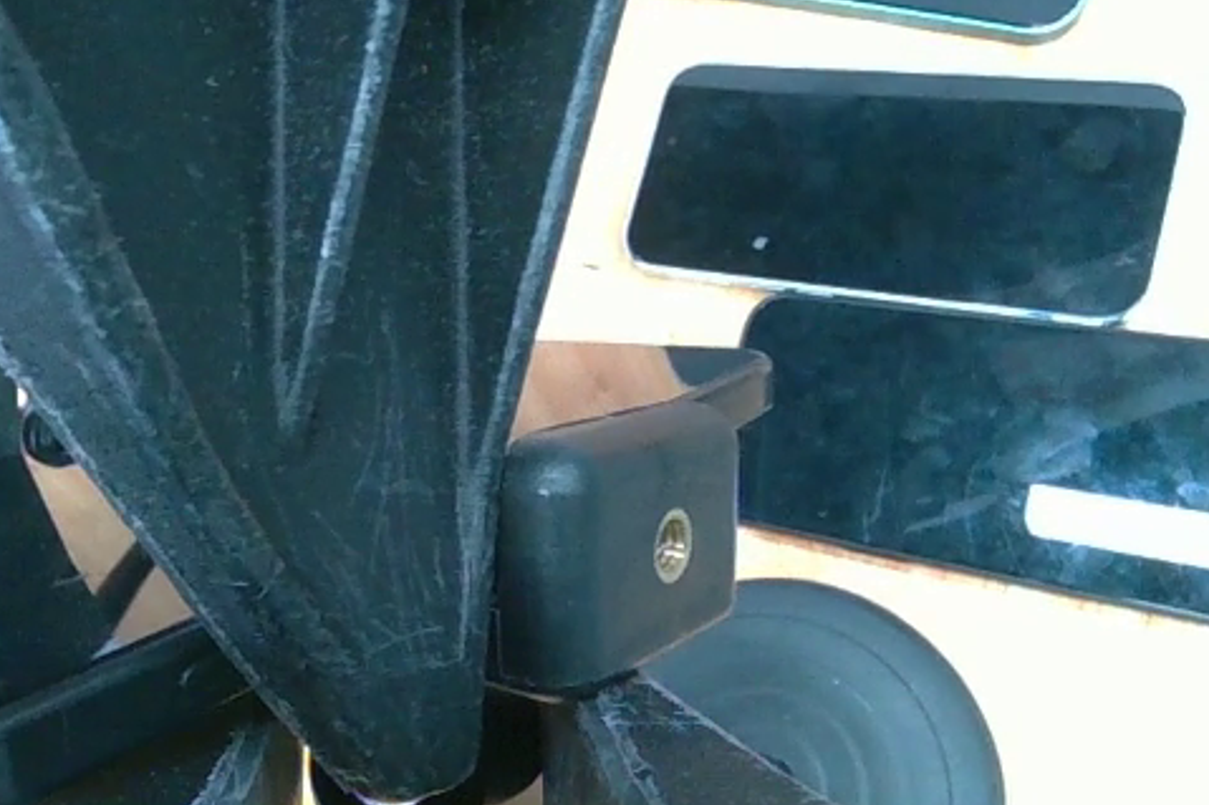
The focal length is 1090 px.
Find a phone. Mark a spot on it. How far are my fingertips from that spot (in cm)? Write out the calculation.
Where the fingertips would meet: pixel (441, 607), depth ≈ 14.9 cm
Phone: pixel (962, 193), depth ≈ 30.7 cm
Ahead = object depth - fingertip depth = 30.7 - 14.9 = 15.8 cm
Right of the fingertips ≈ 14.6 cm
Down from the fingertips ≈ -9.9 cm
Straight-line distance = sqrt(ahead^2 + right^2 + down^2) = sqrt(15.8^2 + 14.6^2 + (-9.9)^2) = 23.7 cm
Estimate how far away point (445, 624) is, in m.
0.092
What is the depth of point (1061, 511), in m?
0.279
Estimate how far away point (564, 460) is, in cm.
9.8
